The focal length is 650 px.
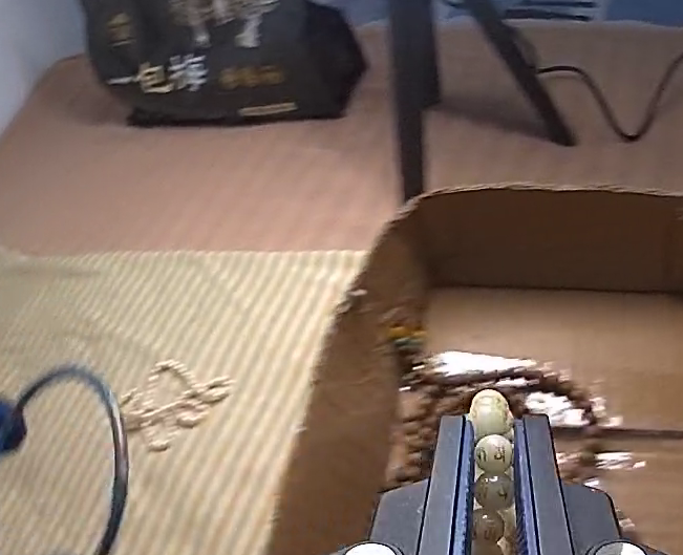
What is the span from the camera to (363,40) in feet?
1.784

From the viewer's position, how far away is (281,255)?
0.386m

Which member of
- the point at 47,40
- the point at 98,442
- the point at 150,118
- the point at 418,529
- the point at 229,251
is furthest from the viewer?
the point at 47,40

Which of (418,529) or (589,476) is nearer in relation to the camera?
(418,529)

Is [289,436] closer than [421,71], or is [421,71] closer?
[289,436]

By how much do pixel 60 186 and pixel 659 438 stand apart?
51.6 centimetres

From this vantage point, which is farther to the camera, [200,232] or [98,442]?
[200,232]

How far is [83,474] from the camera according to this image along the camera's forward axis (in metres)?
0.332

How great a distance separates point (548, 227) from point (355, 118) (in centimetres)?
23.0

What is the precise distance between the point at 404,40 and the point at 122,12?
28.7 centimetres

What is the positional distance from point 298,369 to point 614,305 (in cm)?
16.1

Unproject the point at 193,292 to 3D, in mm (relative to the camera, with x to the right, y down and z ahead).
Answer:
(-92, 9, 394)

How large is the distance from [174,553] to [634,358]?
0.769 ft

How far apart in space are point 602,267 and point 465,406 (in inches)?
3.63

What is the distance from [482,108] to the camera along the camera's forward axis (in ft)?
1.417

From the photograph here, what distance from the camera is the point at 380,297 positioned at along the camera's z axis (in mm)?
283

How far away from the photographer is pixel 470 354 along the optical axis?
0.969 feet

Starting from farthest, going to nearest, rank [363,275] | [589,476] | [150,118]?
[150,118] → [363,275] → [589,476]

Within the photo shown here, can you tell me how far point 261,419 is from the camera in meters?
0.319

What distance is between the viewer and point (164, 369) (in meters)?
0.361

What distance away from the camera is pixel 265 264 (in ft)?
1.265

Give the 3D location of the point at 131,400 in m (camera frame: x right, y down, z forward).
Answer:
(-0.124, 0.069, 0.356)

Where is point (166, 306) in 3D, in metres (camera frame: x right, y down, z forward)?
(-0.111, 0.018, 0.394)
